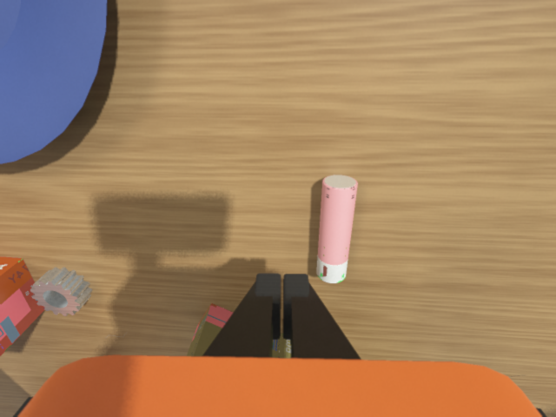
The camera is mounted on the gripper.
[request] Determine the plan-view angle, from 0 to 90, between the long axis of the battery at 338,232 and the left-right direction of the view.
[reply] 89°
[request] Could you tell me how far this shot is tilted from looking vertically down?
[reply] 30°
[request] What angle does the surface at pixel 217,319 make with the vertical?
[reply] 0°
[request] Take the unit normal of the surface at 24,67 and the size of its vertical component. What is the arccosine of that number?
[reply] 24°
